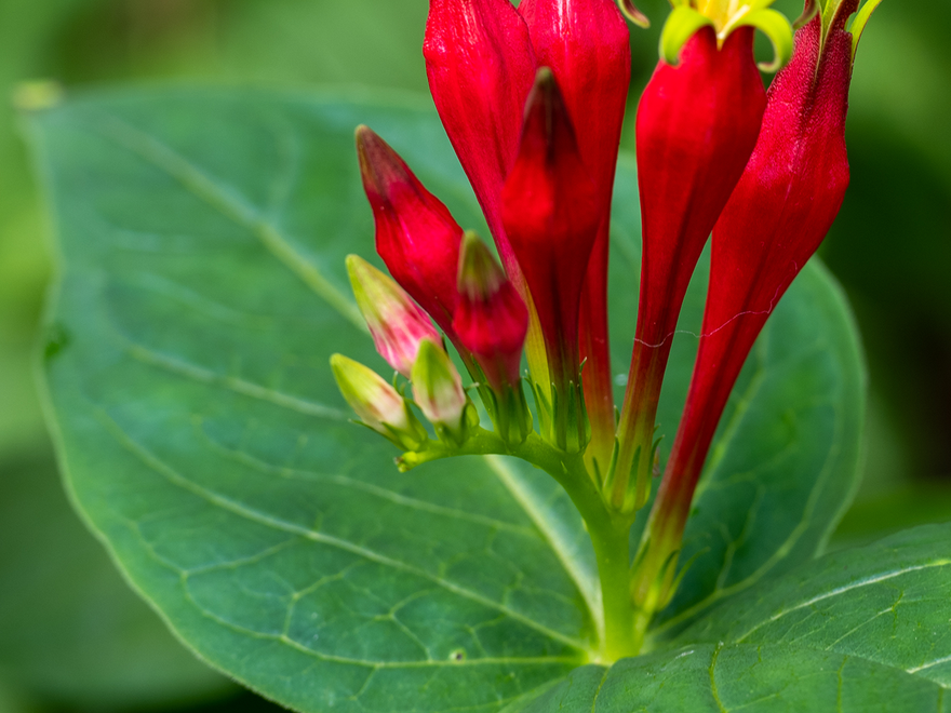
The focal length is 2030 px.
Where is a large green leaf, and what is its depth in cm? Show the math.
Position in the image: (284, 449)
Edges: (63, 272), (742, 582)
Apparent span = √((742 - 63)² + (582 - 272)²) = 746 px
Real span ≈ 5.4 cm
Depth = focal length × real span / apparent span = 2030 × 5.4 / 746 = 14.7 cm
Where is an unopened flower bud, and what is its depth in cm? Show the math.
Position in the image: (410, 227)
Edges: (362, 124), (451, 321)
Apparent span = √((451 - 362)² + (321 - 124)²) = 216 px
Real span ≈ 1.3 cm
Depth = focal length × real span / apparent span = 2030 × 1.3 / 216 = 12.2 cm
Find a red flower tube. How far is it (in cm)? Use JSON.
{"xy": [761, 245], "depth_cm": 13.0}
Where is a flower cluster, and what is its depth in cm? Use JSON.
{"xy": [561, 209], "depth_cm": 12.1}
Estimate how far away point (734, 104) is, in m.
0.123
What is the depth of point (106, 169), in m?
0.168
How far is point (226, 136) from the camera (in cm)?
17.2
